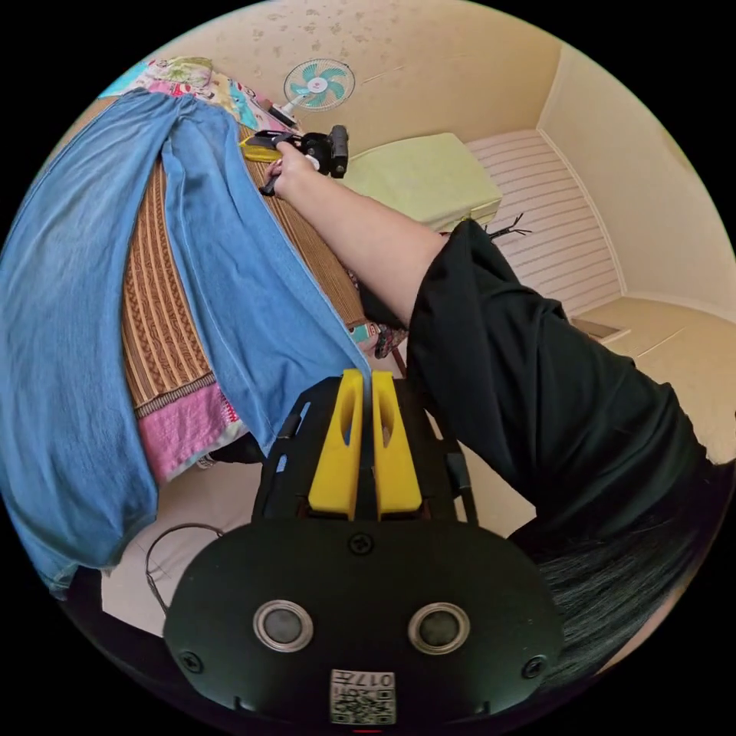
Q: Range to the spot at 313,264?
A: 495 millimeters
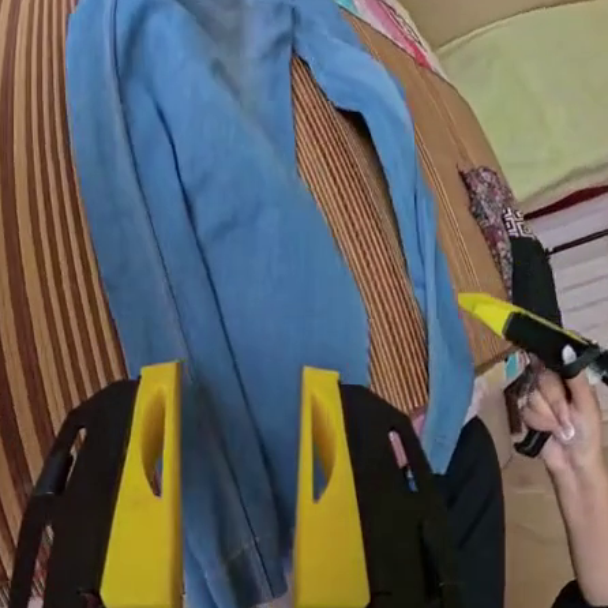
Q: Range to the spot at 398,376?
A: 350 millimeters
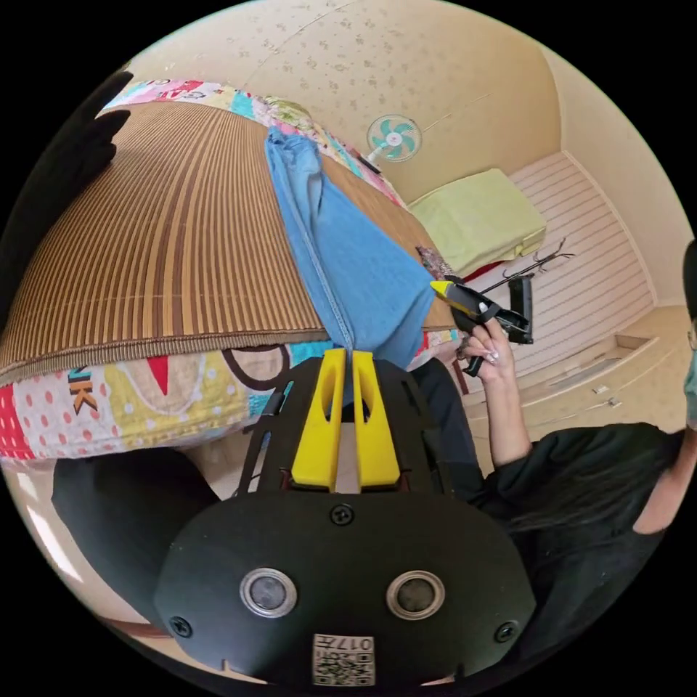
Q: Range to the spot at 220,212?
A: 198 millimeters
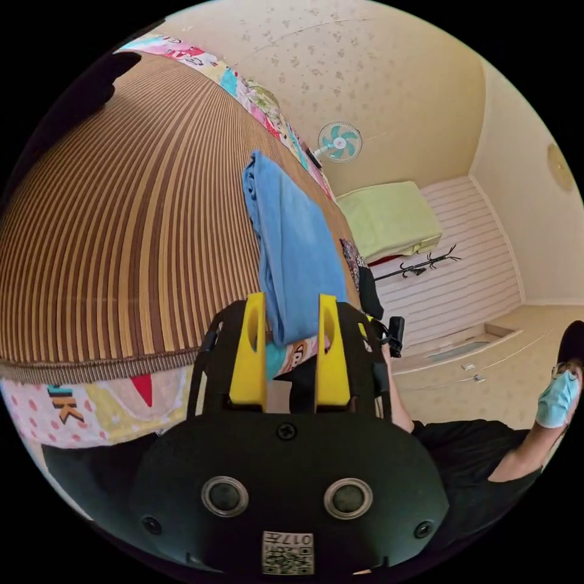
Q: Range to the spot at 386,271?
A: 2072 millimeters
